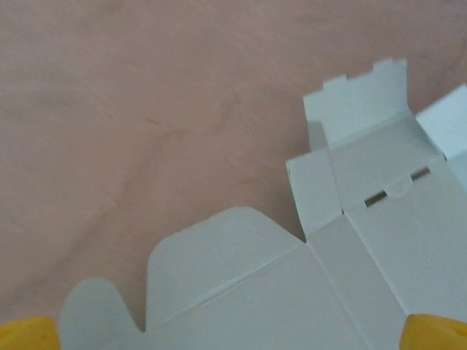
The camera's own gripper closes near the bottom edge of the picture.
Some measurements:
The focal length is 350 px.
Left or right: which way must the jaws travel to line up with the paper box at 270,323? Right.
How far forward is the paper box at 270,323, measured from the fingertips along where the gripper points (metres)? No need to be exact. About 0.08 meters.
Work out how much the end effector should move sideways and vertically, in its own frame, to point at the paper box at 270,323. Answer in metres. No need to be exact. Right by 0.03 meters / down by 0.08 meters.
